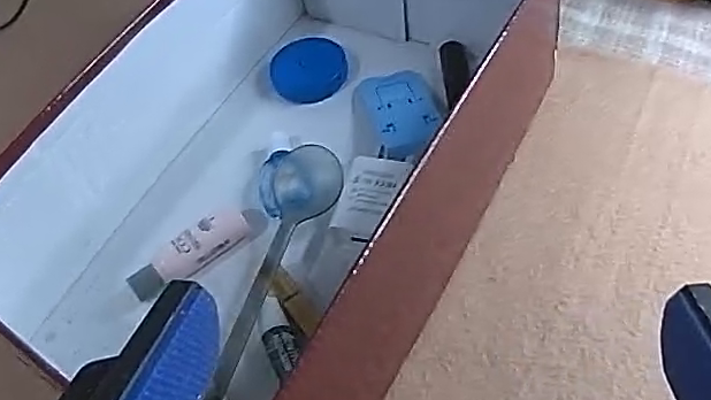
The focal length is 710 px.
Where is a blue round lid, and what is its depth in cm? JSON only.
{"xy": [307, 67], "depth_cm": 44.5}
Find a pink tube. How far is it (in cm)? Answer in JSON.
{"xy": [200, 245], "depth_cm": 34.8}
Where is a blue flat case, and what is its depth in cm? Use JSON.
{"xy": [396, 113], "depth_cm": 40.6}
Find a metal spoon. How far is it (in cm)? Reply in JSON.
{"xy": [287, 225], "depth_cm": 36.3}
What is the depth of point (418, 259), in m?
0.29
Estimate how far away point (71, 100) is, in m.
0.32
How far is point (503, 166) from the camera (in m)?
0.39
